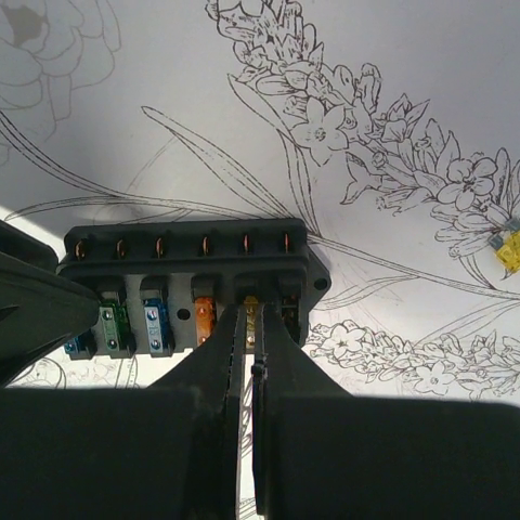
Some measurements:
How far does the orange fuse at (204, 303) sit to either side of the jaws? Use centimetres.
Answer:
Left by 1.3 centimetres
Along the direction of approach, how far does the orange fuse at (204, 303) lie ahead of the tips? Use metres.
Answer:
0.009 metres
